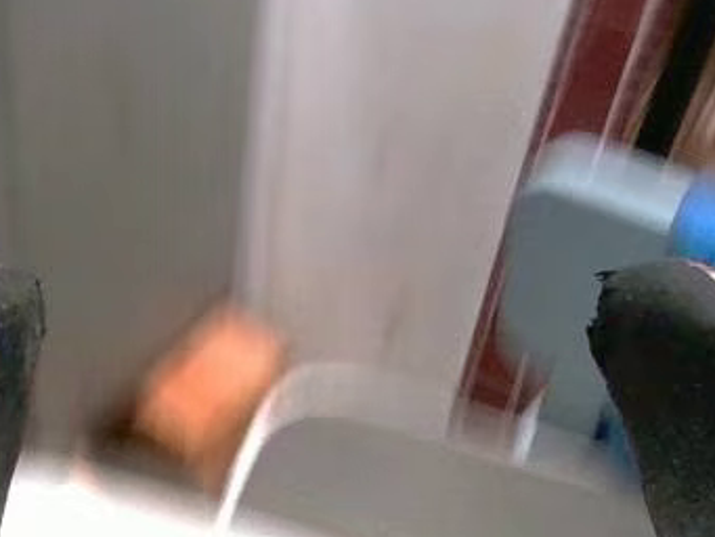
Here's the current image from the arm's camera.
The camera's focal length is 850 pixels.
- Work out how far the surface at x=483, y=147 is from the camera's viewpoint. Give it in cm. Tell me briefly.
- 85.9 cm, roughly.
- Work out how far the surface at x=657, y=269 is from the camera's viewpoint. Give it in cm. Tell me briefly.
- 9.9 cm, roughly.
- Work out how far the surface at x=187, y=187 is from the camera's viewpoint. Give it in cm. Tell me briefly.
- 82.5 cm, roughly.
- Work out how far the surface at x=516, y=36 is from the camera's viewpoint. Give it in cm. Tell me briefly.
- 80.5 cm, roughly.
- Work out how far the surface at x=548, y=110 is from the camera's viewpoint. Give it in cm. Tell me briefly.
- 81.8 cm, roughly.
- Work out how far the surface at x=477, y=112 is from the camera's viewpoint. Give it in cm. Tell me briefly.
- 84.7 cm, roughly.
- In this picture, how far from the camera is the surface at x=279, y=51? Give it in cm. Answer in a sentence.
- It's 89.3 cm away.
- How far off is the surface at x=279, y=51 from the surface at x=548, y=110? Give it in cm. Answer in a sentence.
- It's about 28.8 cm.
